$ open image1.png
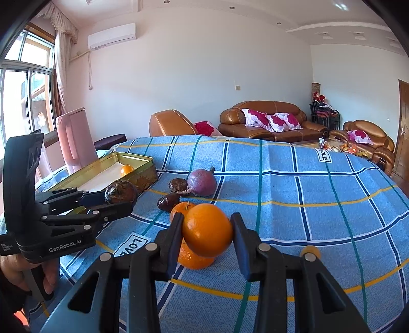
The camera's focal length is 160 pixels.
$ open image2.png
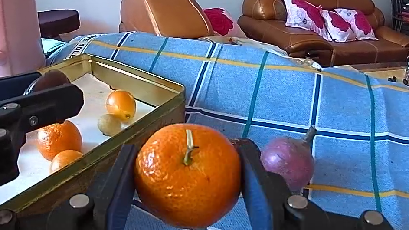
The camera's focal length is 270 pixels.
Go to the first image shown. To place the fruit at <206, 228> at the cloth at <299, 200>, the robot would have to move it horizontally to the right in the image.
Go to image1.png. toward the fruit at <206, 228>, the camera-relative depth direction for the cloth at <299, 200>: closer
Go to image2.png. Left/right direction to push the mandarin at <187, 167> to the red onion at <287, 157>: right.
